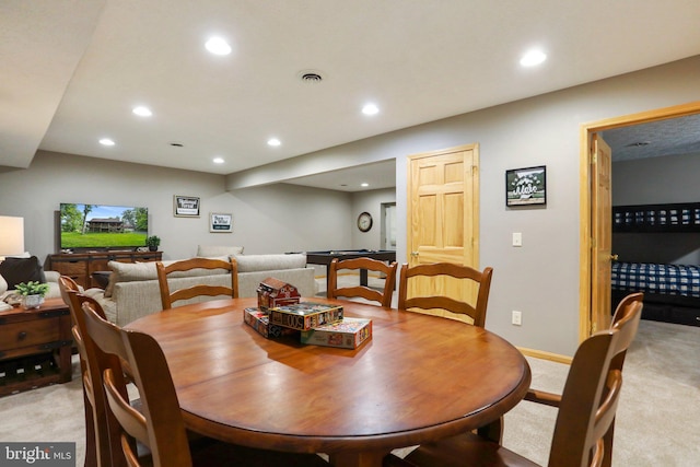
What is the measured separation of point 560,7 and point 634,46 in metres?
0.84

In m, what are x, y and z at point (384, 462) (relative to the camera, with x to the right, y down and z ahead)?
(0.09, 0.62, 0.94)

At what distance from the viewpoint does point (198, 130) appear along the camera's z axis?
4.34m

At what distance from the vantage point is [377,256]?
6051 mm

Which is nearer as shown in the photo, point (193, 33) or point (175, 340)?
point (175, 340)

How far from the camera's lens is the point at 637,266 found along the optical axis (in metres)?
4.95

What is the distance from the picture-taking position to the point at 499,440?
1.14m

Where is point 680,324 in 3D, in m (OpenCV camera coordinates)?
(4.07, 1.12, 4.30)

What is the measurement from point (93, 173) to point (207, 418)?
6.67 meters

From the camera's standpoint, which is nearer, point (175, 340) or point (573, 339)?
point (175, 340)

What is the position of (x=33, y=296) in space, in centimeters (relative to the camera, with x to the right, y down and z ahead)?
(-231, 46, 255)

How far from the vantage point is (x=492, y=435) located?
1.15m

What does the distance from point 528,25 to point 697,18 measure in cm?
95

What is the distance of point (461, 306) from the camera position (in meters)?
1.62

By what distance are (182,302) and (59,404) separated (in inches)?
41.7

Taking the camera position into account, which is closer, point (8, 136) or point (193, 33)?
point (193, 33)

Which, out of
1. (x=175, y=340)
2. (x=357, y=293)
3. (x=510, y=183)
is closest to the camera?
(x=175, y=340)

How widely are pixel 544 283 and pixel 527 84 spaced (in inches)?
68.6

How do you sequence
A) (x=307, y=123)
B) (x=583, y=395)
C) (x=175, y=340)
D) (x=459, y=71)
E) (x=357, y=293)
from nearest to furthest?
(x=583, y=395) < (x=175, y=340) < (x=357, y=293) < (x=459, y=71) < (x=307, y=123)

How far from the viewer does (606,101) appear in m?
2.85

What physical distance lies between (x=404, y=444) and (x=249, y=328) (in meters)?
0.87

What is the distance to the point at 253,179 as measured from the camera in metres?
6.70

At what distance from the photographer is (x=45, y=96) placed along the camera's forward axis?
109 inches
